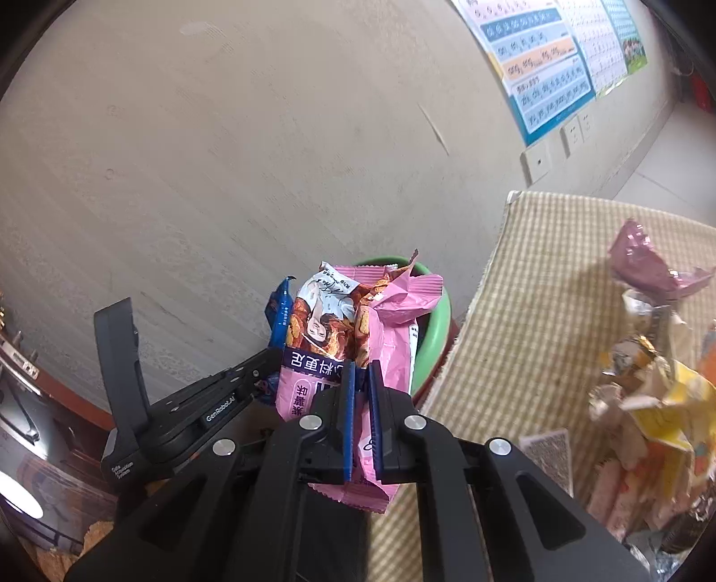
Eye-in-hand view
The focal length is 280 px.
**Question:** Is the pink wrapper seen at x=385, y=349 more in the foreground than the spot at pixel x=379, y=99? (yes/no)
**Answer:** Yes

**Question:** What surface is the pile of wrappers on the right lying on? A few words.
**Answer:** A beige checked cloth

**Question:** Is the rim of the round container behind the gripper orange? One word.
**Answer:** Green

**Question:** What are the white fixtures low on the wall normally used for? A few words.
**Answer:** Plugging in electrical devices

